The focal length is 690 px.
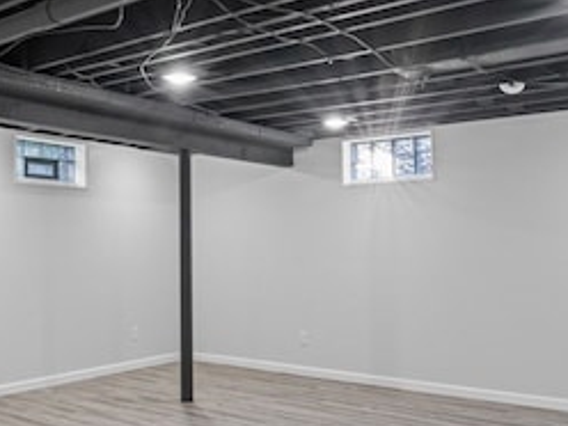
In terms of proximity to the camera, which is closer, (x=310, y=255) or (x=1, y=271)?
(x=1, y=271)

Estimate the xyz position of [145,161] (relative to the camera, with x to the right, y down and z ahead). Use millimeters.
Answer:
(-1555, -565, 7523)

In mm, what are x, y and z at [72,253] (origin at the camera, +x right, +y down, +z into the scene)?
(-2099, 392, 6532)

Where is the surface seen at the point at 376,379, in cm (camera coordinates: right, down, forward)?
(84, 160, 673)

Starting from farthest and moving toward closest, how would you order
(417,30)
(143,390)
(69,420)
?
(143,390) → (69,420) → (417,30)

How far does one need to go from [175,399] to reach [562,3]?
407cm

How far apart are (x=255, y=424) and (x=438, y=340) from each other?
83.8 inches

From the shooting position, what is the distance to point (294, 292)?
7.24 meters

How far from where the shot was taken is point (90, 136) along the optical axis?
4833 mm

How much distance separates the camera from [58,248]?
638cm

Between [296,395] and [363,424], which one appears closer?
[363,424]

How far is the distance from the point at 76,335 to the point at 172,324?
4.97 ft

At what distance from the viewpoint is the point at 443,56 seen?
4195mm

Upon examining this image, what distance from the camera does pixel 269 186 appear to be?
24.6ft

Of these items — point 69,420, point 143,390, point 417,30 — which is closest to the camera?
point 417,30

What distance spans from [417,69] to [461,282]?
2.70 metres

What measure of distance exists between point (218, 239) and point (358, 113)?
2.46 m

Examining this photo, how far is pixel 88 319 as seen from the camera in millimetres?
6665

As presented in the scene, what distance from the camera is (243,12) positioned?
3295 mm

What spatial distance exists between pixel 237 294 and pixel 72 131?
3509 mm

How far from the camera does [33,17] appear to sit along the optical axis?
2.77 meters

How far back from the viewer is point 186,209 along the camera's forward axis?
572 centimetres
